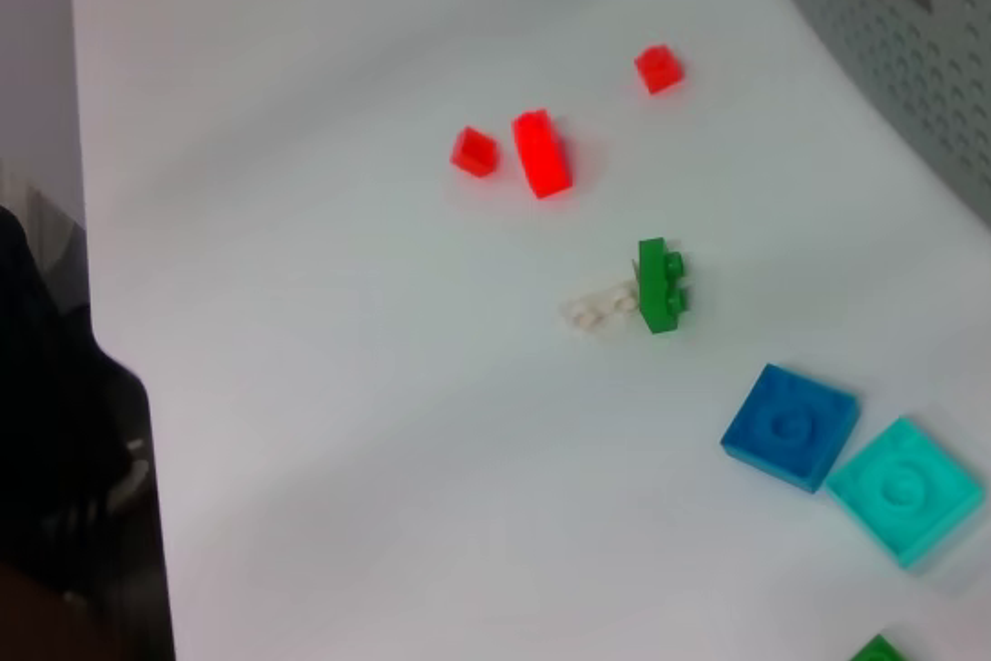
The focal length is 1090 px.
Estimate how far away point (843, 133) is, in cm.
41.2
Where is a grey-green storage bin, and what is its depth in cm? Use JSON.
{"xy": [988, 11], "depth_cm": 27.1}
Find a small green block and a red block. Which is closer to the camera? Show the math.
Small green block: pixel (662, 297), depth ~ 37.7 cm
Red block: pixel (540, 153), depth ~ 44.2 cm
Compare the depths: 37.7 < 44.2
Closer to the camera: small green block
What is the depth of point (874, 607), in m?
0.305
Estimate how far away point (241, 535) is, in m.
0.403
